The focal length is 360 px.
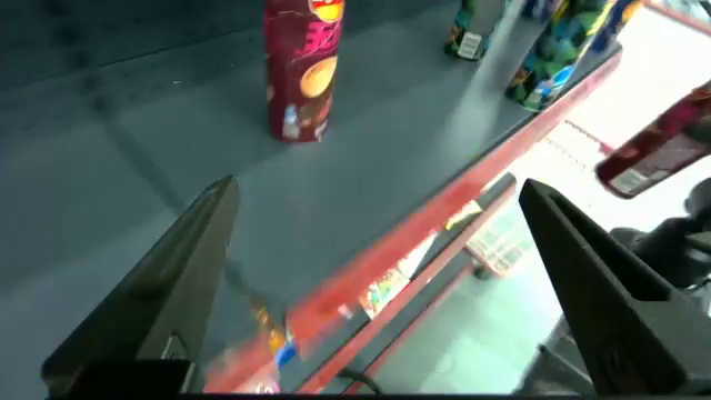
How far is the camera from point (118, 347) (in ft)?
0.223

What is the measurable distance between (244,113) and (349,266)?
0.227 meters

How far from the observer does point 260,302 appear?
11.29 inches

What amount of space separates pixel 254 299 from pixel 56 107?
27.8 centimetres

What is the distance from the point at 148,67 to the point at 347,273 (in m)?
0.308

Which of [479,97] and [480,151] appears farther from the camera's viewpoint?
[479,97]

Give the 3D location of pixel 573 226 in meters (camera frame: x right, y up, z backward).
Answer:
(0.063, -0.005, -0.104)

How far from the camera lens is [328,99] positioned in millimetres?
381

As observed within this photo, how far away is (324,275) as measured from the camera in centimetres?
31.1

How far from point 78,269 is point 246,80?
28.9 centimetres

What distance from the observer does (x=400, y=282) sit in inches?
30.78

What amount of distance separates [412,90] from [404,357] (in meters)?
0.952

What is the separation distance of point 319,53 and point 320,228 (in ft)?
0.521

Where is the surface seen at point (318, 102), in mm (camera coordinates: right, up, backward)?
(-36, 106, -372)

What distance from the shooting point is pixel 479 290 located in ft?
4.630

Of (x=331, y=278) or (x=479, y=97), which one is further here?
(x=479, y=97)

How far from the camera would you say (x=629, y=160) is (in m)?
0.463

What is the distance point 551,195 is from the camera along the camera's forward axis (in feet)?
0.377

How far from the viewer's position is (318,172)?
1.260ft

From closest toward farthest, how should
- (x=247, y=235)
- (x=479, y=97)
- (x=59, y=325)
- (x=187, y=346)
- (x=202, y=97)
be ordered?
(x=187, y=346) → (x=59, y=325) → (x=247, y=235) → (x=202, y=97) → (x=479, y=97)

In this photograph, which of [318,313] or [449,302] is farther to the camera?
[449,302]

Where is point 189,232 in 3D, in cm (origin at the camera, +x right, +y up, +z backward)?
(-4.3, -0.7, -9.6)

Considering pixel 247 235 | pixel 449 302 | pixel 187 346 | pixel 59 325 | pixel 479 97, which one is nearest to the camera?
pixel 187 346
